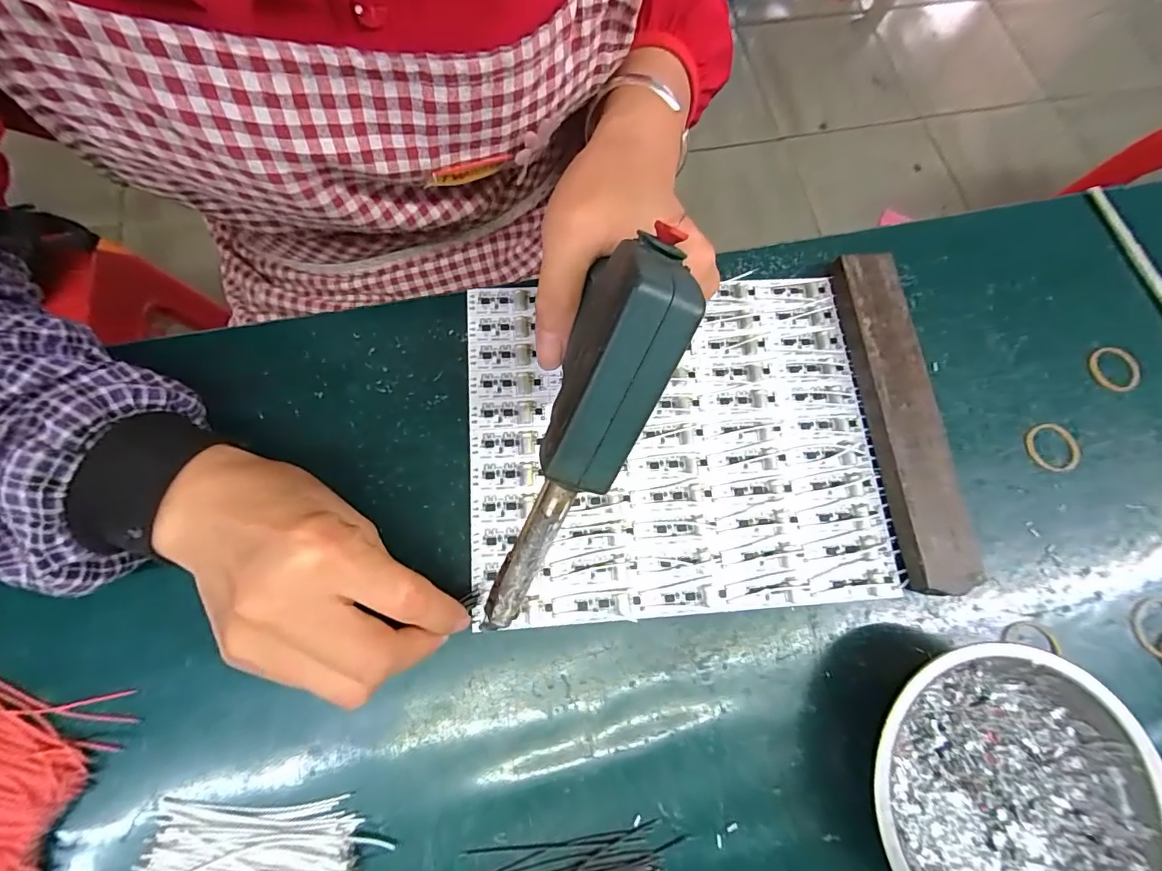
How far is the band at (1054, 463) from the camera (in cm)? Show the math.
Edge pixels: (1024, 447), (1080, 447)
True size ≈ 3.3 cm
Size in pixels = 1080 − 1024 = 56 px
Focal length ≈ 490 px
Depth = focal length × true size / size in pixels = 490 × 3.3 / 56 = 28.9 cm
